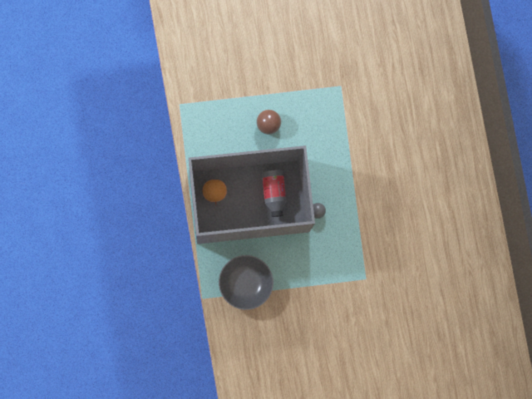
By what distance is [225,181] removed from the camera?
14.107ft

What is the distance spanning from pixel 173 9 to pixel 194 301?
3.213 ft

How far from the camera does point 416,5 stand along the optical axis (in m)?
4.38

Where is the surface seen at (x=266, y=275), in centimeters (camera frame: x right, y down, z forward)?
(0.1, 20.0, 425.2)

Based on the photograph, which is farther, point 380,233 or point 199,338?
point 199,338

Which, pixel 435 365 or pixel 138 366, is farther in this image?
pixel 138 366

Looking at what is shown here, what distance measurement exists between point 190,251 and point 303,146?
36.19 inches

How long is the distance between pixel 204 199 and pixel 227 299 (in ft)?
0.90

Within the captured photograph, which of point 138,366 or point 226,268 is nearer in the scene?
point 226,268

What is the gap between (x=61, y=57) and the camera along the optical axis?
16.294ft

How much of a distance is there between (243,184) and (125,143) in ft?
2.47

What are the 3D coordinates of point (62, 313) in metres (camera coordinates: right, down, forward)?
(-0.612, 0.344, 4.871)

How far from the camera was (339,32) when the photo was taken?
4364 millimetres

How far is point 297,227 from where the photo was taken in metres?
4.12

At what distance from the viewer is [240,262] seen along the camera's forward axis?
4256 millimetres

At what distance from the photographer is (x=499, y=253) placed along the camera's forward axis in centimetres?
430.7

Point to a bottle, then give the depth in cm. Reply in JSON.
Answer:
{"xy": [274, 191], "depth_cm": 424.4}

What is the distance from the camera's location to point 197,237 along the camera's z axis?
4.10m
